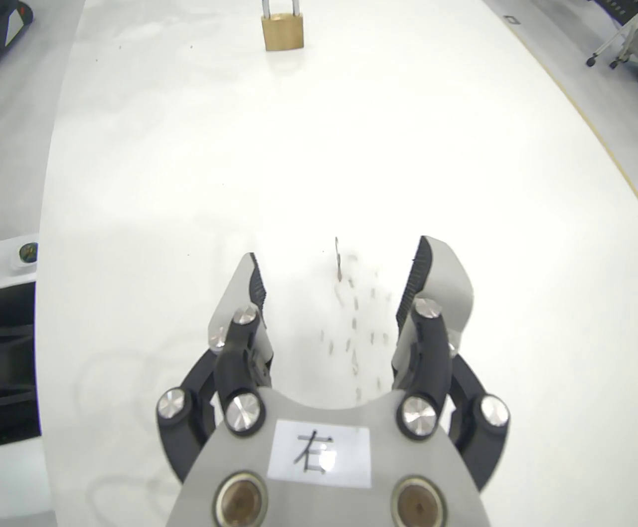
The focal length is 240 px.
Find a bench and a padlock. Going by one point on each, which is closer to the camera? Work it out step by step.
Bench: pixel (149, 149), depth ≈ 21.7 cm
Padlock: pixel (284, 33), depth ≈ 24.7 cm
Compare the depths: 21.7 < 24.7
Answer: bench
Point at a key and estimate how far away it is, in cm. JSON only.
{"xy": [337, 258], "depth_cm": 18.4}
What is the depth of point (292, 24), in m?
0.24
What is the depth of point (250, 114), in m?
0.23
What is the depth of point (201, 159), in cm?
21.4
